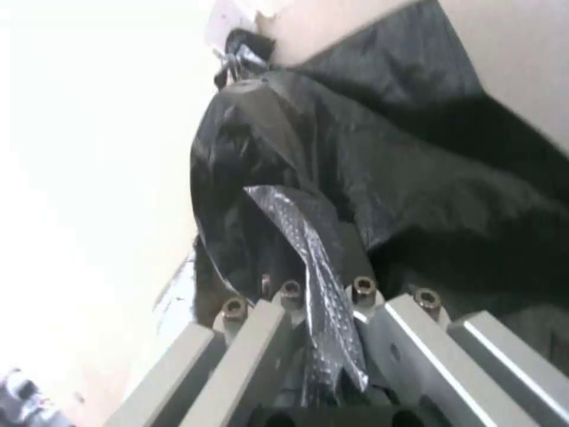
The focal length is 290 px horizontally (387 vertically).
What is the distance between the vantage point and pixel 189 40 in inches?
12.09

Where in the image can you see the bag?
(309, 237)

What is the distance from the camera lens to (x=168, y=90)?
0.33 metres

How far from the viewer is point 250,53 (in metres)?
0.27

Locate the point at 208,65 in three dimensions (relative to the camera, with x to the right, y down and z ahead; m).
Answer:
(-0.082, -0.118, 0.306)

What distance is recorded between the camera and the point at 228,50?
278mm

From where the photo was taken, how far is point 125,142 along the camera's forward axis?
14.24 inches

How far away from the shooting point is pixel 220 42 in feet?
0.93

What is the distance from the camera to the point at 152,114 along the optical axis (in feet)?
1.14

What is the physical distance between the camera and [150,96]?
0.34 m
